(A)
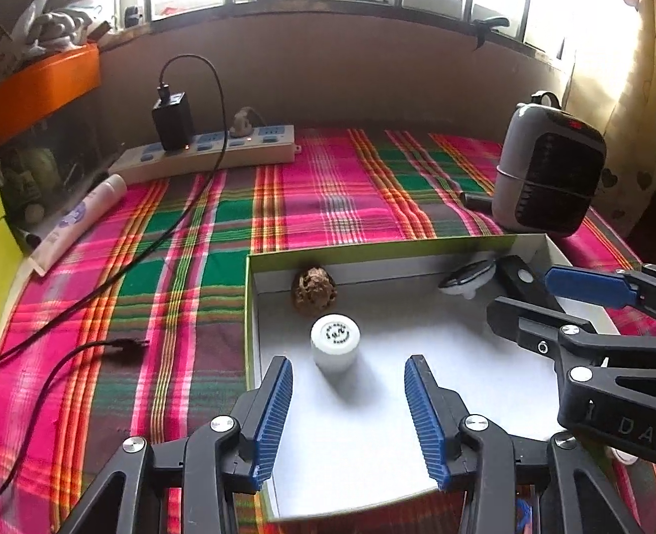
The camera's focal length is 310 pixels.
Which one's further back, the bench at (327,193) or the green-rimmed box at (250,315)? bench
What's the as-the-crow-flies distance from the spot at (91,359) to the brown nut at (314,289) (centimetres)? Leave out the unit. 16.6
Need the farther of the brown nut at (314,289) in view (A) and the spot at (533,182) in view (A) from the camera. spot at (533,182) in view (A)
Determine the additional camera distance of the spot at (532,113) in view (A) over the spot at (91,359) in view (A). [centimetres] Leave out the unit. 3.7
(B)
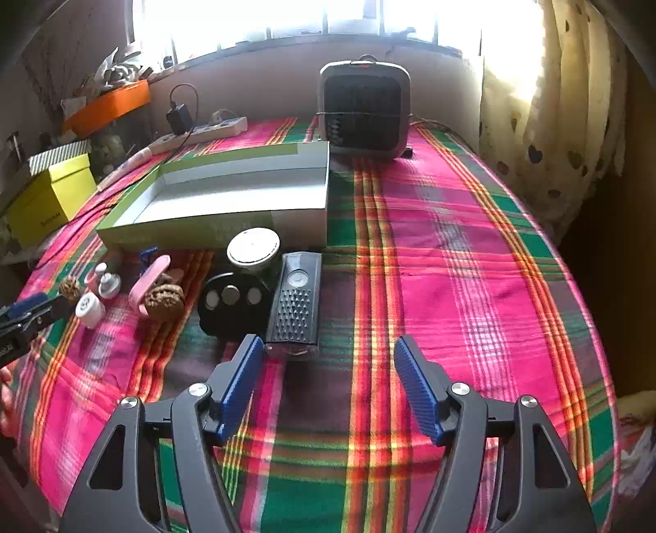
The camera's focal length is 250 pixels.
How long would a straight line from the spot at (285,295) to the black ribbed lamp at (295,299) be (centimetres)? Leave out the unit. 0.7
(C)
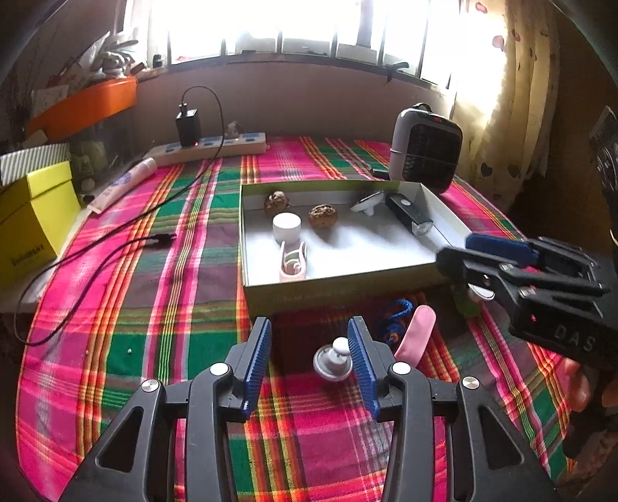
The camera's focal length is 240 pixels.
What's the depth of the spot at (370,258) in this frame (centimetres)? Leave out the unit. 22.7
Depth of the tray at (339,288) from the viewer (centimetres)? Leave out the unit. 16.6
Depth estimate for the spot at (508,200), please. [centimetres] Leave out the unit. 68.4
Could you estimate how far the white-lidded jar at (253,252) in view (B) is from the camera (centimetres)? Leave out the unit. 14.7
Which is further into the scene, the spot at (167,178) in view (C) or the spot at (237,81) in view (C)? spot at (237,81) in view (C)
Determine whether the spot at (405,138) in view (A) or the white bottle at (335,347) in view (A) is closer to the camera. white bottle at (335,347) in view (A)
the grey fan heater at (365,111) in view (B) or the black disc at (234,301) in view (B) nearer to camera black disc
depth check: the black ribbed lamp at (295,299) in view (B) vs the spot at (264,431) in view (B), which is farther black ribbed lamp at (295,299) in view (B)
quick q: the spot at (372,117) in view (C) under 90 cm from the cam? Yes
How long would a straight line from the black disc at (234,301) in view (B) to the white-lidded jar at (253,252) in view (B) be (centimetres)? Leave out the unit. 3.2
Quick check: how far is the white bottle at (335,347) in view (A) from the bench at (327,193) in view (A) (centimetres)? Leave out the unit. 18.8
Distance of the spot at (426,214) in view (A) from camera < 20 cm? No
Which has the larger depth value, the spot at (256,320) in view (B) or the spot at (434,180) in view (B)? spot at (434,180) in view (B)
